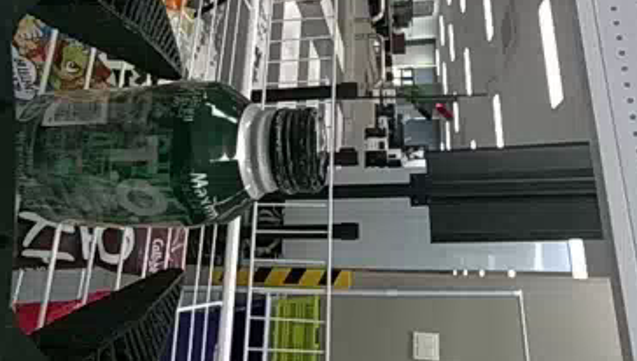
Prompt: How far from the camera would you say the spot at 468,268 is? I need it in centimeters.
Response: about 161.7 cm

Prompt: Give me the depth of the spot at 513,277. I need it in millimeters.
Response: about 1568 mm

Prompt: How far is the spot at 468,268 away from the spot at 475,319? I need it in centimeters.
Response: about 20.6 cm

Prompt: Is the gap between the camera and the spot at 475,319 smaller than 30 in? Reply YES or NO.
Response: NO

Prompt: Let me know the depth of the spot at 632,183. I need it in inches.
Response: about 12.6 in

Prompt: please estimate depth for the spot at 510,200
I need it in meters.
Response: about 1.074 m

